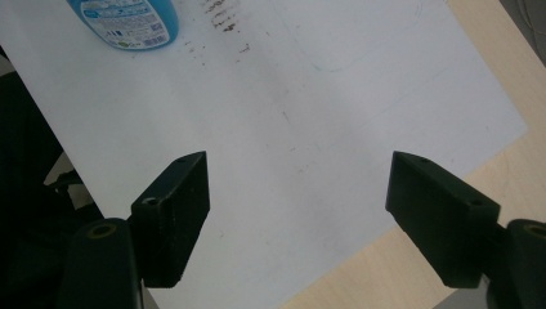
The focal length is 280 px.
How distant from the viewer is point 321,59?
0.34 metres

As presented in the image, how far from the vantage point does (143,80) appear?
0.33 metres

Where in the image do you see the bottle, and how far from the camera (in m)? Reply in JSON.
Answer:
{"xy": [129, 19], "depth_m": 0.269}

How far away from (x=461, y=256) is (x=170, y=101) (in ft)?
1.05

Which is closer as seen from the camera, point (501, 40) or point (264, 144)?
point (264, 144)

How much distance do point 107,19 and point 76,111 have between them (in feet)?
0.39

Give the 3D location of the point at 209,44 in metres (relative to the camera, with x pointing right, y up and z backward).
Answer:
(-0.076, 0.133, -0.337)

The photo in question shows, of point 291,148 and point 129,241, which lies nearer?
point 129,241

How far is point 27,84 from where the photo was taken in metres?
0.32

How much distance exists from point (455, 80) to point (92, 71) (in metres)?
0.44

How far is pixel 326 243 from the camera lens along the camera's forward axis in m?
0.32

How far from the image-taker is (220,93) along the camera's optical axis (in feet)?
1.09

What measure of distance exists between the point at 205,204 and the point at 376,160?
0.910 ft

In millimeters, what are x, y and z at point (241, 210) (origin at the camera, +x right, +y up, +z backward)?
(-35, -64, -320)

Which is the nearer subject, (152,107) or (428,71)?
(152,107)

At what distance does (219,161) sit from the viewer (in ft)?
1.06

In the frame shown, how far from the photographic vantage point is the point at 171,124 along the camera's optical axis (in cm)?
32.5

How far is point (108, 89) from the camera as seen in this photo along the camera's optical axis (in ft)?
1.06
